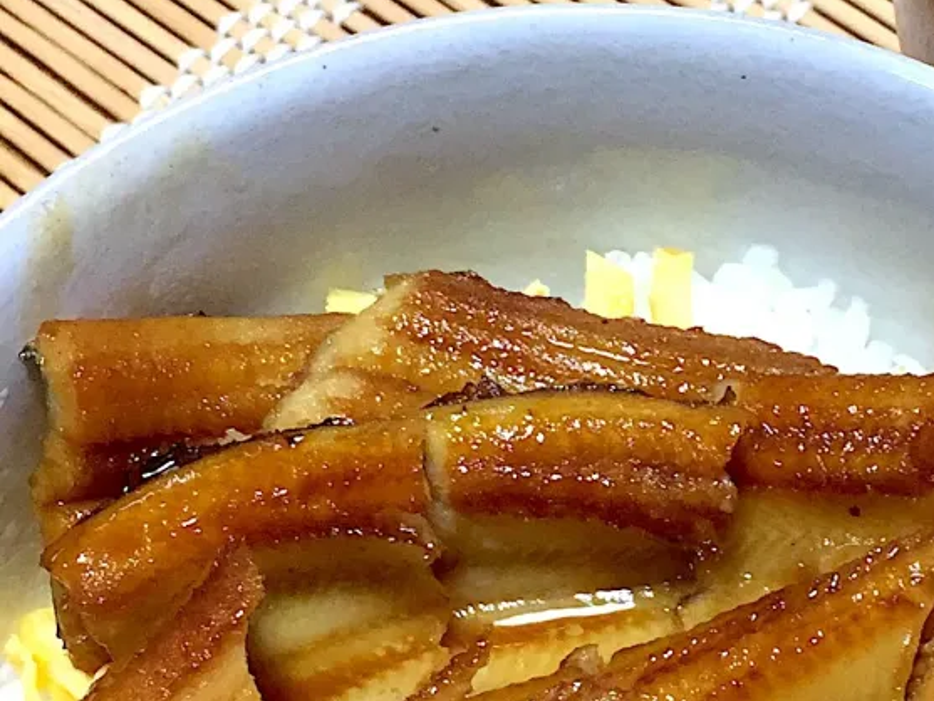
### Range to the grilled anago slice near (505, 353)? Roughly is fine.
28 centimetres

